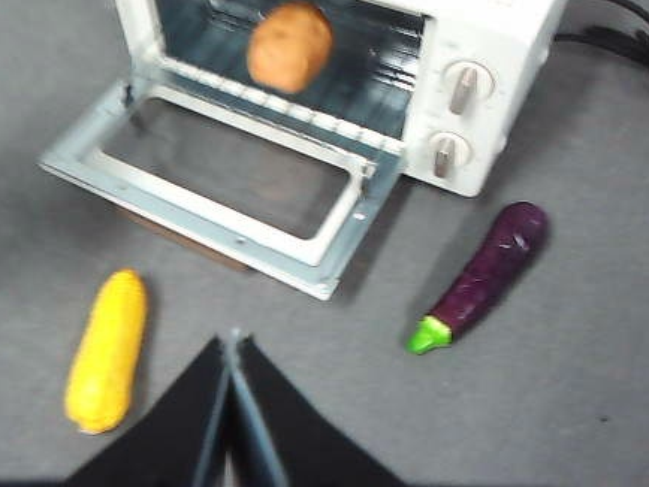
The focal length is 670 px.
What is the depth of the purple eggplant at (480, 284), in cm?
55.3
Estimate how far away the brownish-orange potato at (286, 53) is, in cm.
56.1
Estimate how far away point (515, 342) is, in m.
0.537
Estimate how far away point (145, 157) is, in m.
0.670
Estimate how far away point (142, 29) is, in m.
0.648
